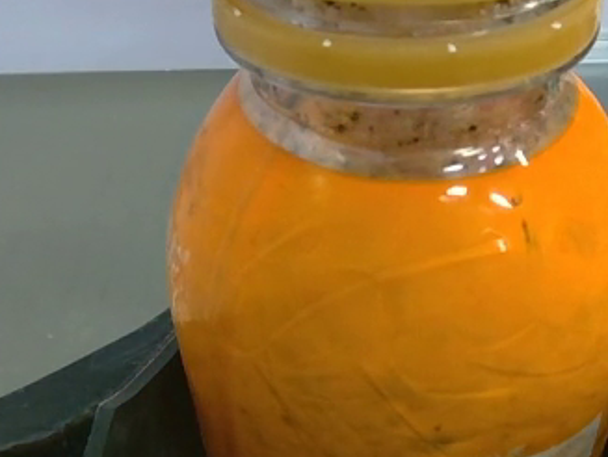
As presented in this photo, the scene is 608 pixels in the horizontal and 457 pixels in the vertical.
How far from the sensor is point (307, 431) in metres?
0.08

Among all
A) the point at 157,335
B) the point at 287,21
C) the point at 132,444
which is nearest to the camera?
the point at 287,21

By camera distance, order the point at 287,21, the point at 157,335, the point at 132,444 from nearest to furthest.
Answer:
the point at 287,21, the point at 132,444, the point at 157,335

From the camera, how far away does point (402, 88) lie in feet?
0.21

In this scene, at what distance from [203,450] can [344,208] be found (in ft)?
0.18

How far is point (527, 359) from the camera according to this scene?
0.241 feet

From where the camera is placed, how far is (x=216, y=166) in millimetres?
83

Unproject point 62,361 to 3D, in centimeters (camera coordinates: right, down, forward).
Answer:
(-18.6, 10.3, 60.0)

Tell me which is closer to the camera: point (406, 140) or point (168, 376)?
point (406, 140)

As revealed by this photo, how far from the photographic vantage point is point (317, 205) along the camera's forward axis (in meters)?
0.07

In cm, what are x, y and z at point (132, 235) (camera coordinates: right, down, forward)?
(-15.2, 0.5, 68.4)

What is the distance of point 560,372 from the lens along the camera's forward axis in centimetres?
7.6

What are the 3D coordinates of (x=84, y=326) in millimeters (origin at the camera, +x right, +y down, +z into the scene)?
(-176, 79, 622)

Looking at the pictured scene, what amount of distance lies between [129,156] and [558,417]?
71.2 centimetres

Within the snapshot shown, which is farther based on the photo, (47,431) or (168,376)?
(168,376)

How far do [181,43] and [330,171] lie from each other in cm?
82.0

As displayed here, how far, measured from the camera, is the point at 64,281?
0.65 m

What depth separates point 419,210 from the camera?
7.0cm

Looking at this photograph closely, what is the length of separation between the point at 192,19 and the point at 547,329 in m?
0.81

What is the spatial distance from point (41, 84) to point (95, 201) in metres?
0.21

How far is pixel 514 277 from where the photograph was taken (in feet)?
0.23

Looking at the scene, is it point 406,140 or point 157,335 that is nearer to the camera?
point 406,140
